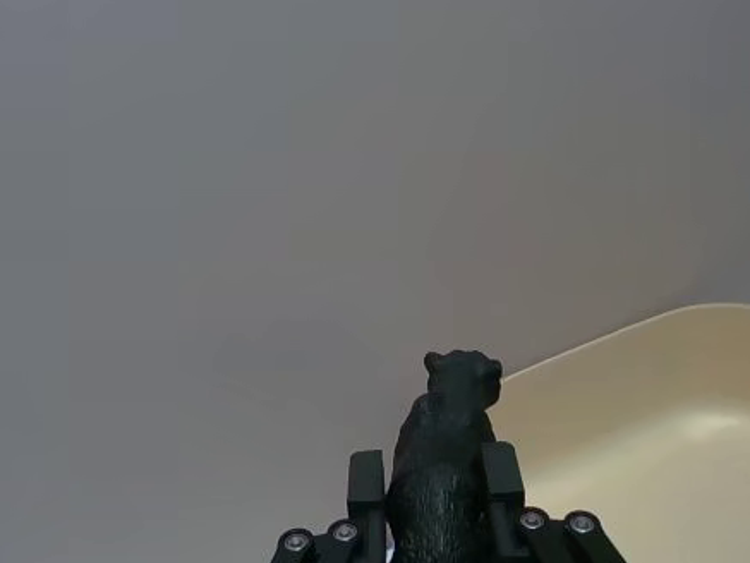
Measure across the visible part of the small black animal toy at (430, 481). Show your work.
Real size ≈ 2.2 cm
Edges: (392, 480), (485, 484)
Apparent size = √((485 − 392)² + (484 − 480)²) = 93 px
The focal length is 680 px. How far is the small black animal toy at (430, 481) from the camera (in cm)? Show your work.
Distance from the camera = focal length × real size ÷ apparent size = 680 × 2.2 ÷ 93 = 16.1 cm
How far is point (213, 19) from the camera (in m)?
0.216
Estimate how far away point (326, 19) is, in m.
0.231
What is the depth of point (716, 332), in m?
0.400
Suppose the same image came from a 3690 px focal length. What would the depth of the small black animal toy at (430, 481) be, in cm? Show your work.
Distance from the camera = focal length × real size ÷ apparent size = 3690 × 2.2 ÷ 93 = 87.3 cm
